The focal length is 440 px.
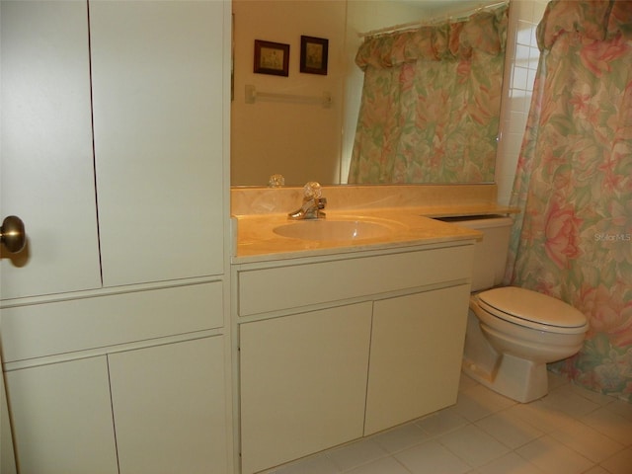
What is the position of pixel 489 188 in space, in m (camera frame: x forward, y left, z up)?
(2.28, -0.89, 0.25)

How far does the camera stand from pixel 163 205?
1.02 meters

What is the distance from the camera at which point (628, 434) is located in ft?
5.71

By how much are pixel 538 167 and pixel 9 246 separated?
2.11m

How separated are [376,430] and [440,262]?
2.02ft

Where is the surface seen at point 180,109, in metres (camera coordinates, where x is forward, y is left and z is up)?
(0.99, 0.30, 0.29)

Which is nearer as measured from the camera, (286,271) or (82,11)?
(82,11)

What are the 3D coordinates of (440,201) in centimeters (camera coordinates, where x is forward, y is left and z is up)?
(212, -60, 17)

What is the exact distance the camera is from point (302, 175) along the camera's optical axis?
5.79ft

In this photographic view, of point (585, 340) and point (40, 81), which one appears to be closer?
point (40, 81)

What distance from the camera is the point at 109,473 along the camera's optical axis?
110 cm

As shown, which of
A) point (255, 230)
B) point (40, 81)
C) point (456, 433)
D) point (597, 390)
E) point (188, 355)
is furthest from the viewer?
point (597, 390)

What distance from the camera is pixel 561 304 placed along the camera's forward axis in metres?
1.91

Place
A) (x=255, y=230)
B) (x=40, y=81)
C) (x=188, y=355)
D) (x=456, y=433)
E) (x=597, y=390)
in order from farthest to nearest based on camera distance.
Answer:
(x=597, y=390), (x=456, y=433), (x=255, y=230), (x=188, y=355), (x=40, y=81)

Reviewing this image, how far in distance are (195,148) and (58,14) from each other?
0.35m

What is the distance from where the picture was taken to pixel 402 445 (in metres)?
1.64

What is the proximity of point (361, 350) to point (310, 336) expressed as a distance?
0.21m

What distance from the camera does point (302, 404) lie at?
133cm

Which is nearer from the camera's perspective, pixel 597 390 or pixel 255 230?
pixel 255 230

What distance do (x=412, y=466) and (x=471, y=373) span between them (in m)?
0.74

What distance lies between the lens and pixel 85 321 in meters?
0.99

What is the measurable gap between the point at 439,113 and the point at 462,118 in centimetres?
13

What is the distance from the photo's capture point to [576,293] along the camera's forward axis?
2051mm
